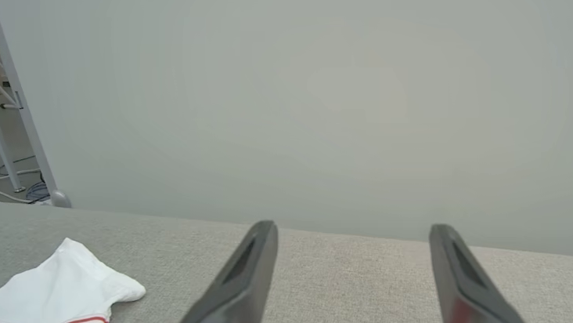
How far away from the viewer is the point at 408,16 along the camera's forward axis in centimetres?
54.3

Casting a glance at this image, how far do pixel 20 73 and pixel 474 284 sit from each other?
3.079ft

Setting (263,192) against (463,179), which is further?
(263,192)

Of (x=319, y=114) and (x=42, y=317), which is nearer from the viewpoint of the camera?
(x=42, y=317)

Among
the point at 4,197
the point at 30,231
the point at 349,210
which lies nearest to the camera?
the point at 30,231

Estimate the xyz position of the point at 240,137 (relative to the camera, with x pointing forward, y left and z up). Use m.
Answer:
(0.707, 0.080, 0.041)

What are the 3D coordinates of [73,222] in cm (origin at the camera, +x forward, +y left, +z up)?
(53.0, 27.5, -8.0)

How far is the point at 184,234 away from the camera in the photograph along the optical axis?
1.592ft

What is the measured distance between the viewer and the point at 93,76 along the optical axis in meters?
0.759

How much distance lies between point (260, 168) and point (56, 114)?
43.0 centimetres

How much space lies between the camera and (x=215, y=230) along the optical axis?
1.637 ft

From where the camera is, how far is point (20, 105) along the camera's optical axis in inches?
32.98

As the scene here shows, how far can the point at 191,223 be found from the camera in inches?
20.93

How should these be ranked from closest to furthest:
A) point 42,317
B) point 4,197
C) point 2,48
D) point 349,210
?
1. point 42,317
2. point 349,210
3. point 2,48
4. point 4,197

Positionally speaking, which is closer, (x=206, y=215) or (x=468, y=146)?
(x=468, y=146)

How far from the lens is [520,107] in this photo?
1.761ft

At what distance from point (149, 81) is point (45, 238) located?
0.333 meters

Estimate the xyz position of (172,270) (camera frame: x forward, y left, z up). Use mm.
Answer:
(406, 117, -114)

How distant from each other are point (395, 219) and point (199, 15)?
1.541ft

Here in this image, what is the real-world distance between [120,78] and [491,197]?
67.9 centimetres

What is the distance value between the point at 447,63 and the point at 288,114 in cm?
26.4

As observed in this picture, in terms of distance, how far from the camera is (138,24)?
687 millimetres

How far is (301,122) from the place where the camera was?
0.658 meters
